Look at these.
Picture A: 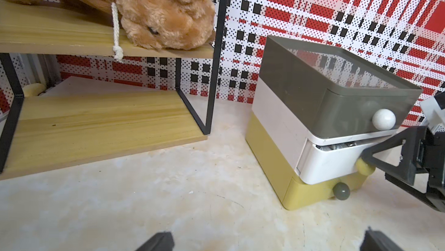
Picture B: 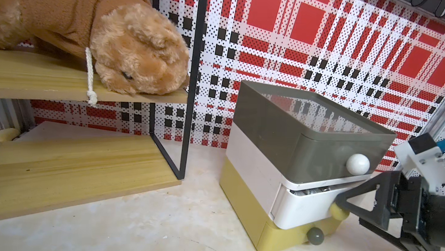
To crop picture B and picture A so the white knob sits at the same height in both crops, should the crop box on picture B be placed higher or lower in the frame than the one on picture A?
Lower
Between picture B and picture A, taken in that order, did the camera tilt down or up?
Down
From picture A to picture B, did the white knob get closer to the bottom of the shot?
Yes
